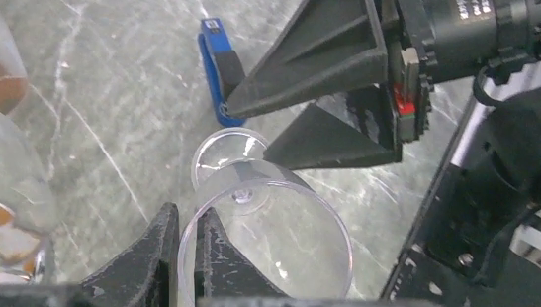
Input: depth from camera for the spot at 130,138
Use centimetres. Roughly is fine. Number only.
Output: 47
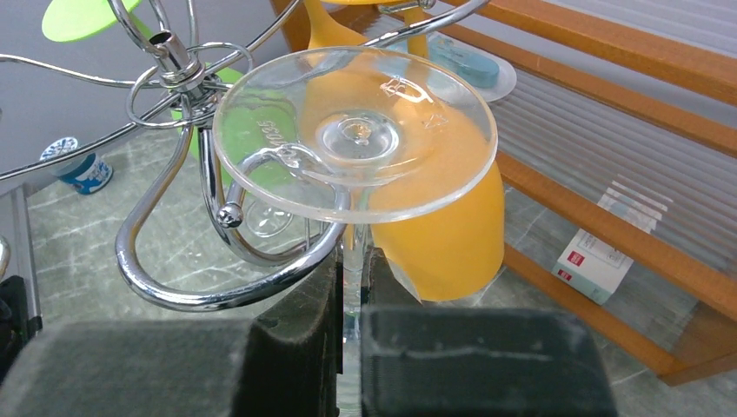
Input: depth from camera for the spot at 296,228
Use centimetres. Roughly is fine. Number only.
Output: 50
